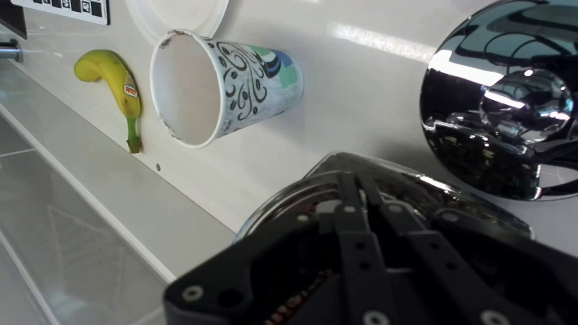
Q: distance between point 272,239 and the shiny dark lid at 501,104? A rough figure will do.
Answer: Approx. 0.18 metres
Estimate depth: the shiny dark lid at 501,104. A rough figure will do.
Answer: Approx. 0.21 metres
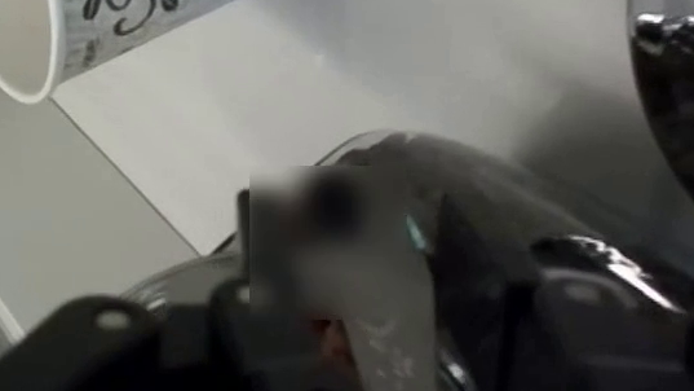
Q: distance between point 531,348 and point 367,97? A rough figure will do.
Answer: Approx. 0.21 metres
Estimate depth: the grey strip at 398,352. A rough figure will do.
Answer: Approx. 0.17 metres
